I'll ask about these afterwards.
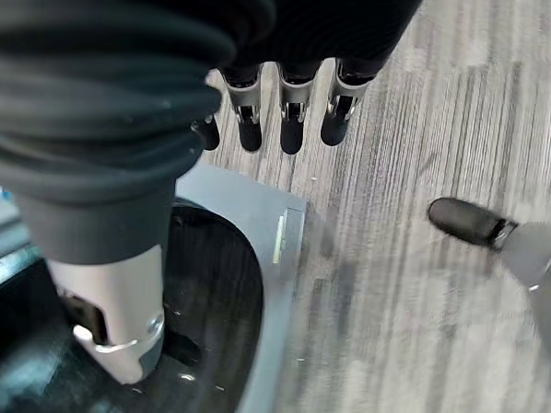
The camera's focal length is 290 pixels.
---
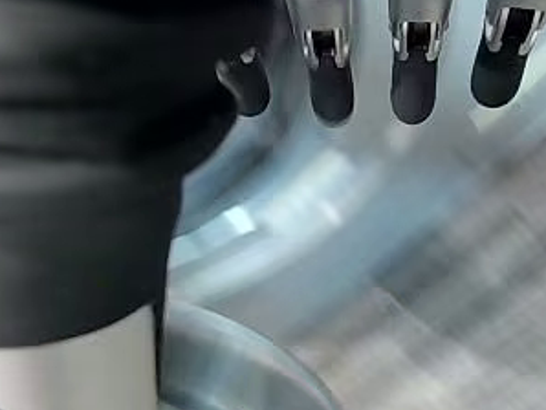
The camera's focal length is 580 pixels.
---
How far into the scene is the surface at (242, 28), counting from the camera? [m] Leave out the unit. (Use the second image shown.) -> 0.069
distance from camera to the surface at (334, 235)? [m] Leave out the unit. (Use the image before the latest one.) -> 0.664
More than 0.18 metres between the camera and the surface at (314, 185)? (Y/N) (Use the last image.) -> Y
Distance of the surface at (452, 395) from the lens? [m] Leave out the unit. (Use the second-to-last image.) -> 0.555
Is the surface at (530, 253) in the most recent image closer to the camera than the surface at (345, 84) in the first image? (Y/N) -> N
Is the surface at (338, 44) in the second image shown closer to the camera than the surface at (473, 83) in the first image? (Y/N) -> Y
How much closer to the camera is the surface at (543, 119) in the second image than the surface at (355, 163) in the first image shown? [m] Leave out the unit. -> 0.122
